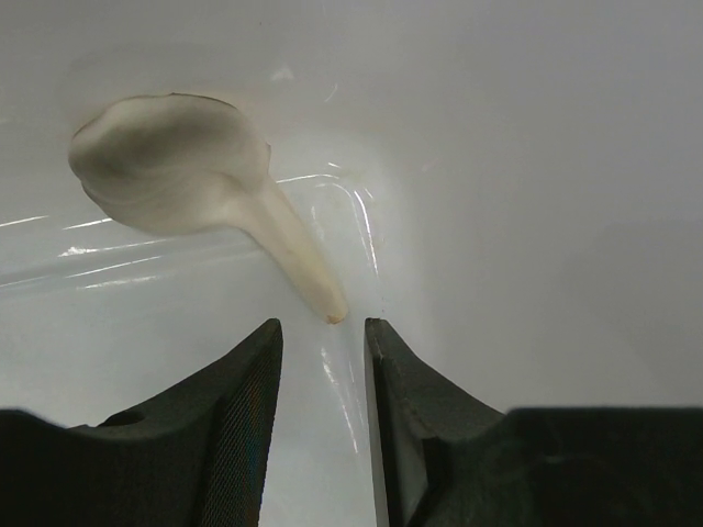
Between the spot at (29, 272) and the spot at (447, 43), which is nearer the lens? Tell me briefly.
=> The closer one is the spot at (29, 272).
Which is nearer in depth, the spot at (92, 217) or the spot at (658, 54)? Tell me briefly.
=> The spot at (92, 217), it seems.
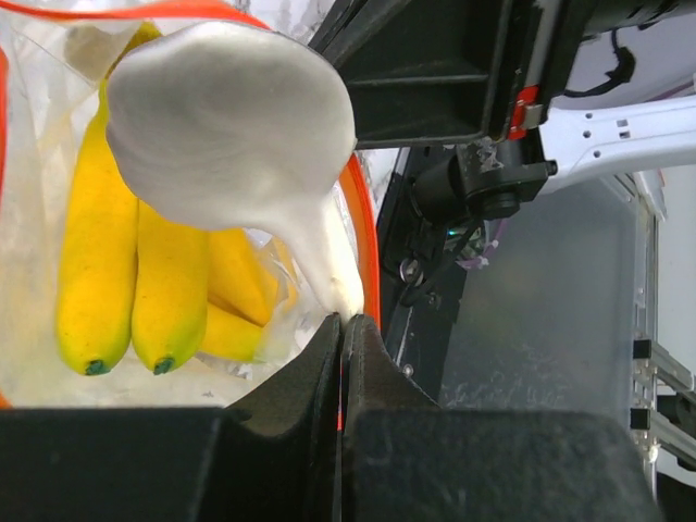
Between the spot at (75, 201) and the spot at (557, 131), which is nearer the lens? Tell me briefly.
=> The closer one is the spot at (75, 201).
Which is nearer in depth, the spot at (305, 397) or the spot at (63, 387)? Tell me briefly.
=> The spot at (305, 397), it seems.
